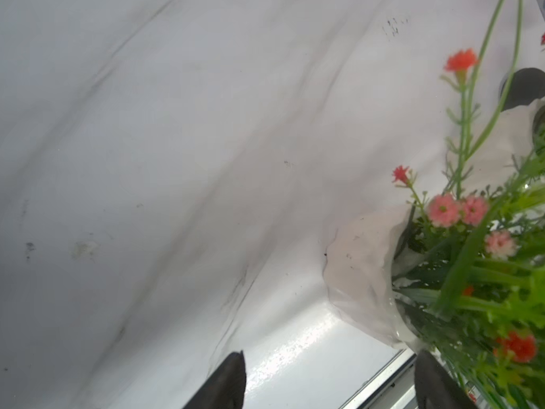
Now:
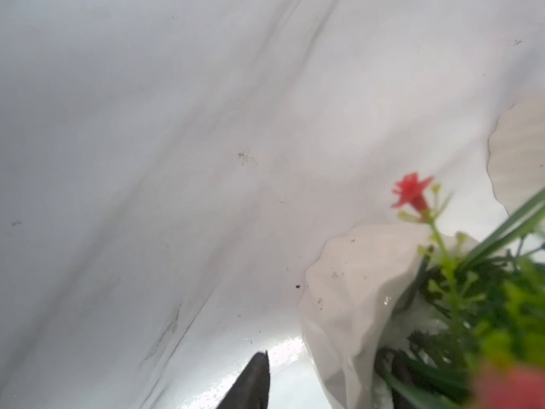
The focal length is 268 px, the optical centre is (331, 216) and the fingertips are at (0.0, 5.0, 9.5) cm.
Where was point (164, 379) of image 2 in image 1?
[237, 320]
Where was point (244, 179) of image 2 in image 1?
[288, 178]
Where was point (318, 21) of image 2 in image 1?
[332, 75]
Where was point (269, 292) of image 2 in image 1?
[307, 258]
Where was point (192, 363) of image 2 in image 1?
[256, 309]
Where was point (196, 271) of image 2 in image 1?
[258, 242]
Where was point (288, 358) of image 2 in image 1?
[320, 308]
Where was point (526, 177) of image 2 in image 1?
[472, 177]
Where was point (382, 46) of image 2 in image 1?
[374, 90]
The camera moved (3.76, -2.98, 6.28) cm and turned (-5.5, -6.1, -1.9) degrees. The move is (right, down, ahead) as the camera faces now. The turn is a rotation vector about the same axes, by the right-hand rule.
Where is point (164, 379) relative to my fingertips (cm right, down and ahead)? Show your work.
In image 1: (237, 320)
Lens distortion: small
Corrected for the turn = (237, 320) rotated by (5.5, 6.1, 1.9) degrees = (268, 286)
Shift in x = 268 - 164 = 104 px
Pixels from centre = 268 - 331 = -63 px
Depth = (focal length × move right - pixels from centre × move ahead) / shift = (268 × 3.76 - (-63) × 6.28) / 104 = (1007.68 - (-395.64)) / 104 = 1403.32 / 104 = 13.5 cm
Right of the camera ≈ -8.4 cm
Down from the camera ≈ 7.7 cm
From the fingertips = (right, down, depth) - fingertips = (-8.4, 7.7, 13.5) - (0.0, 5.0, 9.5) = (-8.4, 2.7, 4.0) cm
Between the fingers? no
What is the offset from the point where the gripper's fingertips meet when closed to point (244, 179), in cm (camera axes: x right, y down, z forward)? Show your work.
In image 1: (288, 178)
Lens distortion: small
Corrected for the turn = (288, 178) rotated by (5.5, 6.1, 1.9) degrees = (318, 151)
Shift in x = 318 - 244 = 74 px
Pixels from centre = 318 - 331 = -13 px
Depth = (focal length × move right - pixels from centre × move ahead) / shift = (268 × 3.76 - (-13) × 6.28) / 74 = (1007.68 - (-81.64)) / 74 = 1089.32 / 74 = 14.7 cm
Right of the camera = (x - centre x) × depth / focal length = (244 - 331) × 14.7 / 268 = -4.8 cm
Down from the camera = (y - centre y) × depth / focal length = (179 - 216) × 14.7 / 268 = -2.0 cm
From the fingertips = (right, down, depth) - fingertips = (-4.8, -2.0, 14.7) - (0.0, 5.0, 9.5) = (-4.8, -7.0, 5.2) cm
Between the fingers? no
